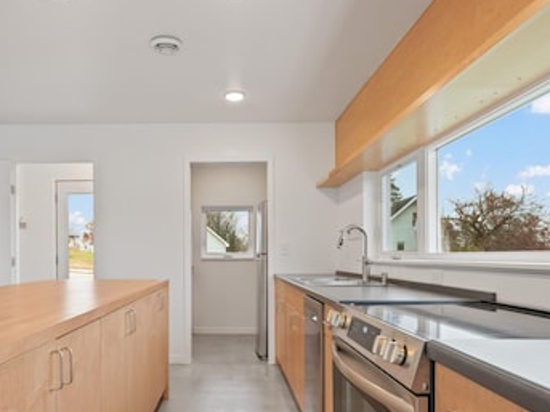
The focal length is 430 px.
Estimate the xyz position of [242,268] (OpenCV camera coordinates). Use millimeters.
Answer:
(-466, 884, 5895)

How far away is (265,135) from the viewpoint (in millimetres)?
4479

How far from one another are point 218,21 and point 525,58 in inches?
62.2

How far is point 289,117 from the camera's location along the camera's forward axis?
171 inches

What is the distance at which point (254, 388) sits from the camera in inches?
131

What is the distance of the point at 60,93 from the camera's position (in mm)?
3536

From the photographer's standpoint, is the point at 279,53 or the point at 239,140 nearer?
the point at 279,53

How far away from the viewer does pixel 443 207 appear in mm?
2871

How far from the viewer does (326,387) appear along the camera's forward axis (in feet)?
6.40

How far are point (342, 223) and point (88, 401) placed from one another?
330 cm

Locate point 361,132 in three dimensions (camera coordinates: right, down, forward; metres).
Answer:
(0.64, -0.54, 3.49)

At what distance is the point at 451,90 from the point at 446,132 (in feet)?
2.43

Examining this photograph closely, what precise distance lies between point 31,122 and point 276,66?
2702 mm

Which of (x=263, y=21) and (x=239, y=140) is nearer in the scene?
(x=263, y=21)

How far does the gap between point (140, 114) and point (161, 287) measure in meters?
1.94

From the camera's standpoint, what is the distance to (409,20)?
8.50 feet

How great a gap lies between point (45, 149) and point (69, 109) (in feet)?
2.15

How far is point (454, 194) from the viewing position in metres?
2.71

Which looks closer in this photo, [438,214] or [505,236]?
[505,236]

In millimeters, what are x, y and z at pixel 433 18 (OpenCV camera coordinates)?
(753, -895, 2342)

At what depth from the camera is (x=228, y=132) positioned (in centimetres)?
445

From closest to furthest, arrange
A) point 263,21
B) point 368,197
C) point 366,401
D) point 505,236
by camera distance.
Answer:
point 366,401 → point 505,236 → point 263,21 → point 368,197

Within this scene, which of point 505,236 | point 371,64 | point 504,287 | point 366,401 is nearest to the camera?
point 366,401
